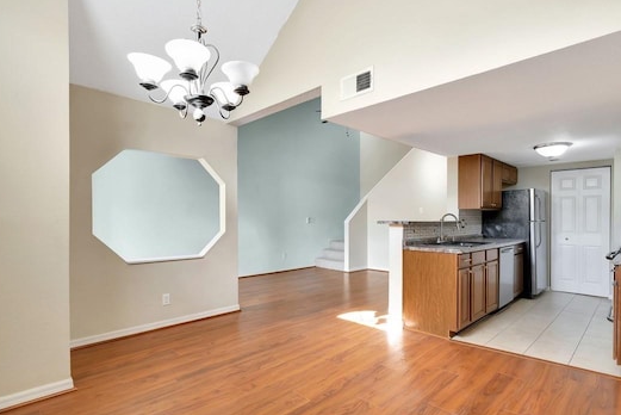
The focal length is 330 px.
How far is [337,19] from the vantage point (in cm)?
294

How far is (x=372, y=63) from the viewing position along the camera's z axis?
8.81 ft

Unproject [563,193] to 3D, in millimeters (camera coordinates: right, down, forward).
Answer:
(3992, -210, 5105)

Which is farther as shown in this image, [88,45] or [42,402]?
[88,45]

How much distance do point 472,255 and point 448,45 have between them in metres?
2.13

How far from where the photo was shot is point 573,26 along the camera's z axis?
1.73 m

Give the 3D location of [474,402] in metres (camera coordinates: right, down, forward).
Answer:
(1.07, 1.27, 2.07)

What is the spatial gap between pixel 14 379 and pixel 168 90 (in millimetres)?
2137

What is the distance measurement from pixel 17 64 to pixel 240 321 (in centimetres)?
295

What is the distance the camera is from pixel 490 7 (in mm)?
2053

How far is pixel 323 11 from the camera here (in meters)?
3.08

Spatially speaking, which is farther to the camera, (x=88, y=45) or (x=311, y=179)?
(x=311, y=179)

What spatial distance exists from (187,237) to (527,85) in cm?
530

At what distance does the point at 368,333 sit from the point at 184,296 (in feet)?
6.88

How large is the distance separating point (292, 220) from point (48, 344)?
5340mm

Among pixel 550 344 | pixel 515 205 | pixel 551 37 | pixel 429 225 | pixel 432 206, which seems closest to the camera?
pixel 551 37

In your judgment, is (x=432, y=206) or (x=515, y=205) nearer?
(x=515, y=205)

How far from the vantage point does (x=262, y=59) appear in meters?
3.70

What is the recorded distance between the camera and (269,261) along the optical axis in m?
7.01

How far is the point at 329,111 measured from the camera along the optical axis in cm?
299

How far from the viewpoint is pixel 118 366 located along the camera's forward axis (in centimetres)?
272

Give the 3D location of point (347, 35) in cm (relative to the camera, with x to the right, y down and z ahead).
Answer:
(32, -144, 287)

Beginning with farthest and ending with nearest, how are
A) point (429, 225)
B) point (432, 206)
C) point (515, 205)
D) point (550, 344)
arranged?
1. point (432, 206)
2. point (515, 205)
3. point (429, 225)
4. point (550, 344)
